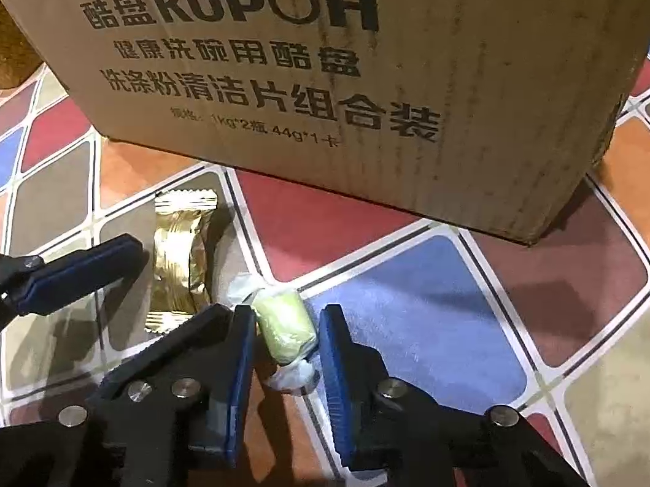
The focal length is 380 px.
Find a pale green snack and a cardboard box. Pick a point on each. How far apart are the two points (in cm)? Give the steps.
Pale green snack: pixel (286, 327), depth ≈ 12.0 cm
Cardboard box: pixel (409, 0), depth ≈ 6.6 cm
Difference in the image plane ≈ 8.5 cm
Depth difference = 12.0 − 6.6 = 5.4 cm
Straight-line distance = √(difference in the image plane² + depth difference²) = √(8.5² + 5.4²) = 10.1 cm
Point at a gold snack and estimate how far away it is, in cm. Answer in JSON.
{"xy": [183, 214], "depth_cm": 14.6}
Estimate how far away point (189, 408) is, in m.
0.072
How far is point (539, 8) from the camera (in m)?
0.052
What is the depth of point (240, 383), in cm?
8.3
